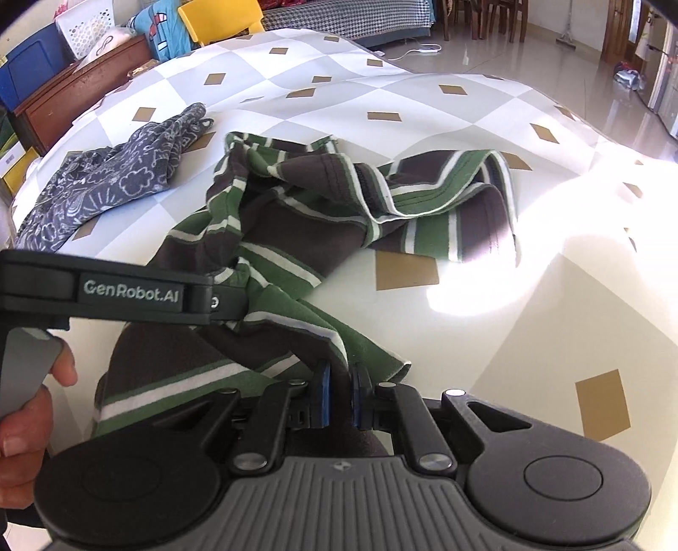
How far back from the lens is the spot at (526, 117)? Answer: approximately 386mm
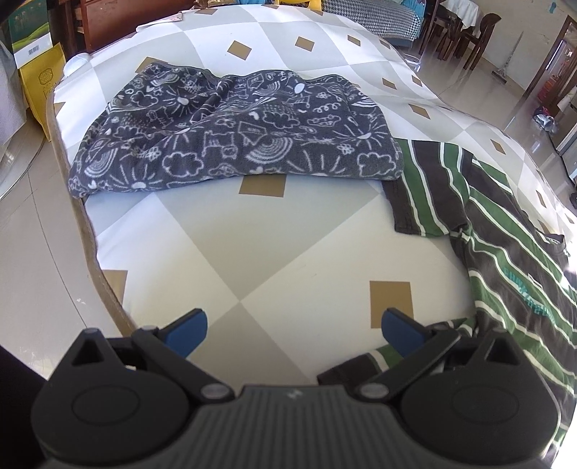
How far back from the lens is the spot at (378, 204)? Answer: approximately 275mm
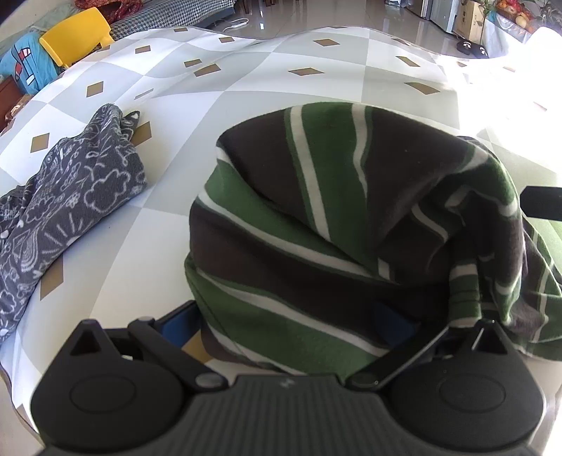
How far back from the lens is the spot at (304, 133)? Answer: approximately 99mm
